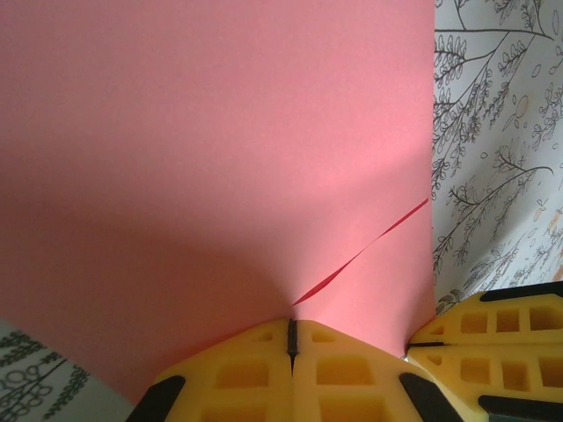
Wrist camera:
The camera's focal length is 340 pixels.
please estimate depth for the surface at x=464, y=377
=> Approximately 12.2 cm
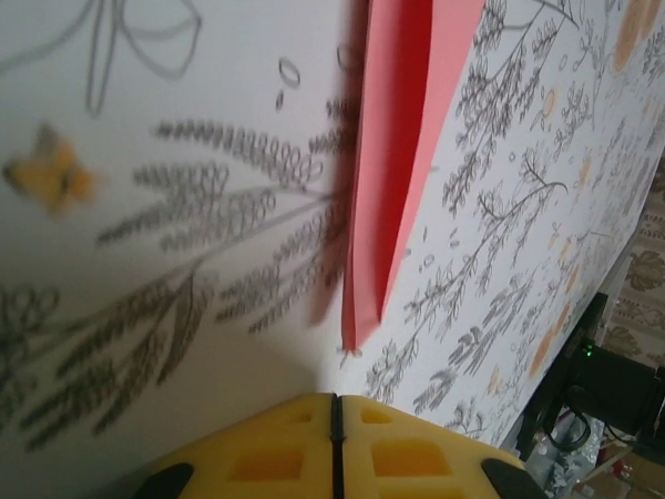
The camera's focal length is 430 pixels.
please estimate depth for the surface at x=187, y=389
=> Approximately 6.5 cm
